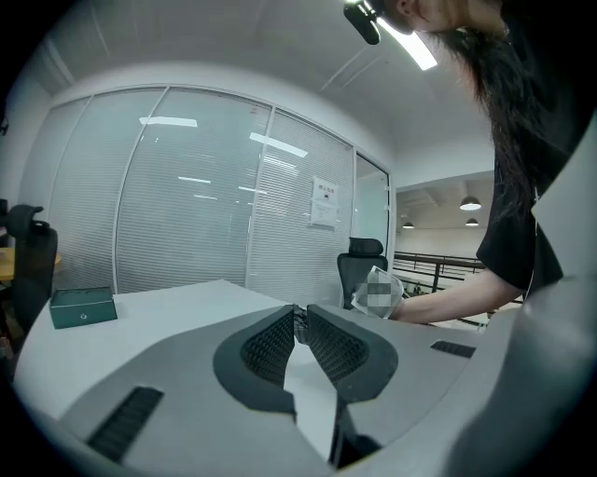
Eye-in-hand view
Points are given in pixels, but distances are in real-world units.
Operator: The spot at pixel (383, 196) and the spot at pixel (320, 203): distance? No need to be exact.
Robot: 1.3 m
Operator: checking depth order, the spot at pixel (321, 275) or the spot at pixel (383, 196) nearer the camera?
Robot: the spot at pixel (321, 275)
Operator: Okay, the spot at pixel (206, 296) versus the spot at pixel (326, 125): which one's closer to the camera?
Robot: the spot at pixel (206, 296)
